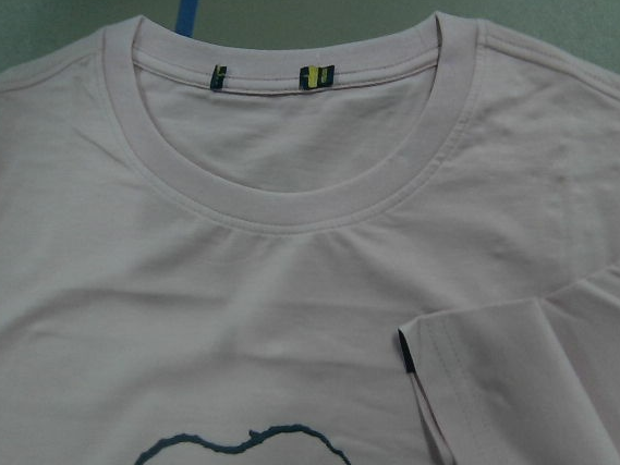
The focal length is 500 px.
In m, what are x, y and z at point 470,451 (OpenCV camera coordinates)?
(0.065, 0.089, 0.205)

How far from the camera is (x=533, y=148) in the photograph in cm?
22.3

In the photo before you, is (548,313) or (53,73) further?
(53,73)

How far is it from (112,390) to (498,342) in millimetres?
175

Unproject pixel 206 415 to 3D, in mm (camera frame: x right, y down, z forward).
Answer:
(-46, 82, 228)

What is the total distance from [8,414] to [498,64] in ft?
0.94

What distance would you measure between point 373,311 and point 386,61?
0.395 feet

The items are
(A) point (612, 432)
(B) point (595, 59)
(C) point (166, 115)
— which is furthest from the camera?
(C) point (166, 115)

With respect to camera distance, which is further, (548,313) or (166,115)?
(166,115)

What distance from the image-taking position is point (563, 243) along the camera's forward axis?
0.701ft

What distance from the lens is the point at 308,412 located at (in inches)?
8.68

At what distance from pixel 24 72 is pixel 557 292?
0.29 meters

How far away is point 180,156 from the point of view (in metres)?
0.25

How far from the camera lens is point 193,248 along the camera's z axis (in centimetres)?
24.3

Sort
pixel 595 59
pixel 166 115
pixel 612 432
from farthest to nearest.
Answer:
1. pixel 166 115
2. pixel 595 59
3. pixel 612 432

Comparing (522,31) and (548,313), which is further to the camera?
(522,31)

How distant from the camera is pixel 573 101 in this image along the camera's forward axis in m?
0.22

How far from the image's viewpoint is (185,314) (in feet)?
0.78

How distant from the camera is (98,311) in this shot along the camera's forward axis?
9.69 inches

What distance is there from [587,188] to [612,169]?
0.01 metres

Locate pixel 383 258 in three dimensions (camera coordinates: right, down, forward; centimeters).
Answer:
(3.3, 1.2, 22.6)

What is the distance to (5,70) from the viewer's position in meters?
0.28

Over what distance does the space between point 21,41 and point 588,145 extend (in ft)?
0.99
